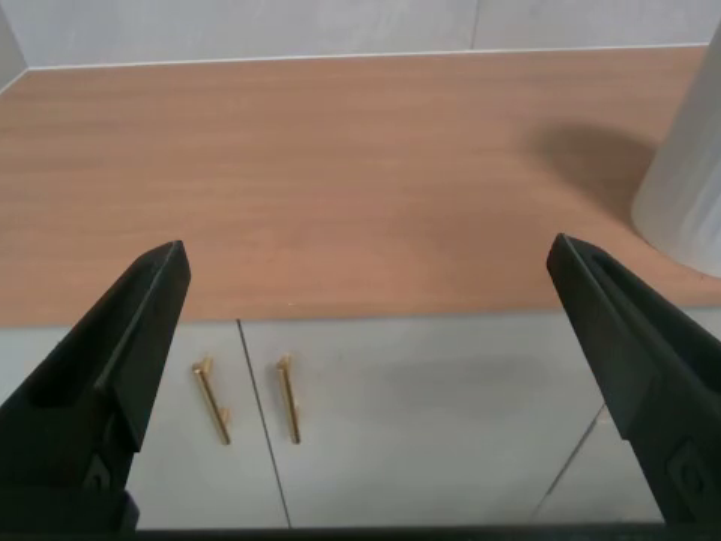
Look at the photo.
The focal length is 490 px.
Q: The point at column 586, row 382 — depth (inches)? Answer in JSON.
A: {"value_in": 20.7}
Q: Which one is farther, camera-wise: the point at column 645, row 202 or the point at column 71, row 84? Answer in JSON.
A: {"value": "point at column 71, row 84"}
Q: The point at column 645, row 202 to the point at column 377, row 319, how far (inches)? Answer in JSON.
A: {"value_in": 10.5}
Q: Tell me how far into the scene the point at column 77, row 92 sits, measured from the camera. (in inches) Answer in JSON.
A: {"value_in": 29.0}
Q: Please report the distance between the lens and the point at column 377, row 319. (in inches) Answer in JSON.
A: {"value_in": 16.9}
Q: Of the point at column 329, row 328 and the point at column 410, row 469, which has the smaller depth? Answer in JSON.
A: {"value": "point at column 329, row 328"}
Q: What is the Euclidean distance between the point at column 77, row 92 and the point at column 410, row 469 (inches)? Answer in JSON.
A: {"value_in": 29.8}
